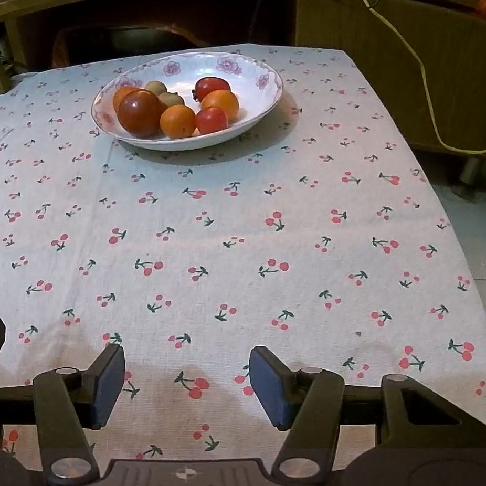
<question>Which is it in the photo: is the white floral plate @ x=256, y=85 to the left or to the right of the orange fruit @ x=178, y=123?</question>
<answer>right</answer>
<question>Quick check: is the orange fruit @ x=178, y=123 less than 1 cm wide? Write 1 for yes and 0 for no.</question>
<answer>0</answer>
